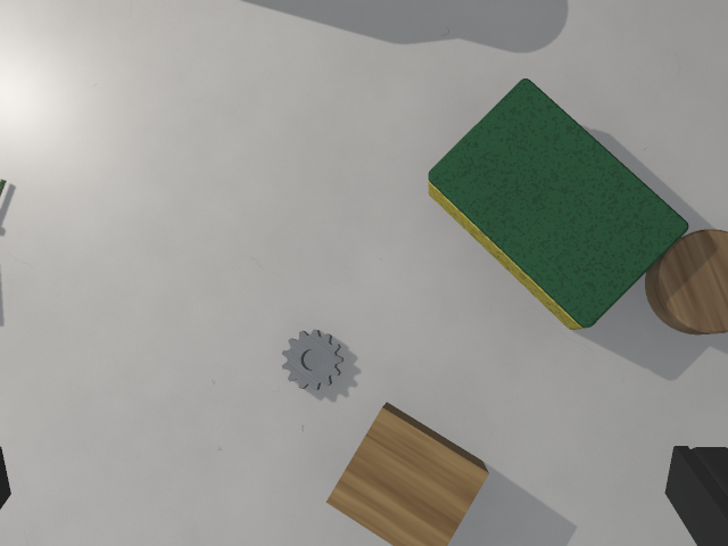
The cylinder located at (x=692, y=283) sits 28.1 cm from the camera.
The point at (x=672, y=427) has a depth from the camera of 29.5 cm.
Looking through the camera, the gear located at (x=299, y=354) is about 30.5 cm away.
The distance between the lens and the block located at (x=408, y=482) is 27.1 cm.
Measured in 3D, the distance from the block located at (x=408, y=482) to the point at (x=184, y=11) is 23.4 cm.
Measured in 3D, the distance from the cylinder located at (x=692, y=283) to the sponge located at (x=554, y=206) is 6.3 cm.
In the comparison between the sponge located at (x=554, y=206) and the point at (x=184, y=11), the closer to the camera is the sponge located at (x=554, y=206).
From the lens, the point at (x=390, y=528) is about 27.0 cm away.
